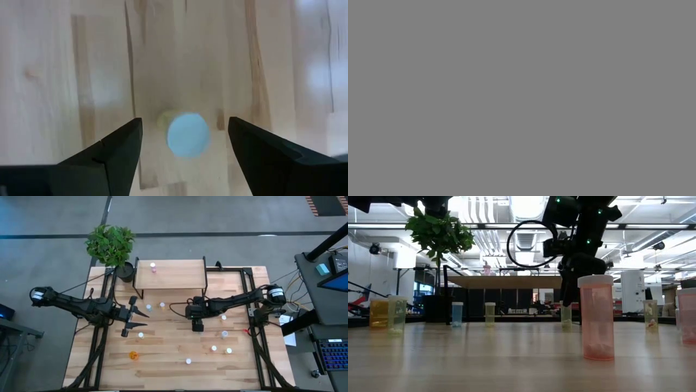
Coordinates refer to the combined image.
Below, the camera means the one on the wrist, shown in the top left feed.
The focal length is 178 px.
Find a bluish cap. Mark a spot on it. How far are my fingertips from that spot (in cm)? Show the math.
Where the fingertips would meet: pixel (189, 127), depth ~ 10.9 cm
Bluish cap: pixel (187, 134), depth ~ 10.4 cm
Forward = object depth - fingertip depth = 10.4 - 10.9 = -0.5 cm
Right of the fingertips ~ -0.2 cm
Down from the fingertips ~ 0.3 cm
Total distance = sqrt(forward**2 + right**2 + down**2) = sqrt((-0.5)**2 + (-0.2)**2 + 0.3**2) = 0.6 cm
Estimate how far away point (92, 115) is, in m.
0.15
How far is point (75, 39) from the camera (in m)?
0.14
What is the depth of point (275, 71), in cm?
18.9
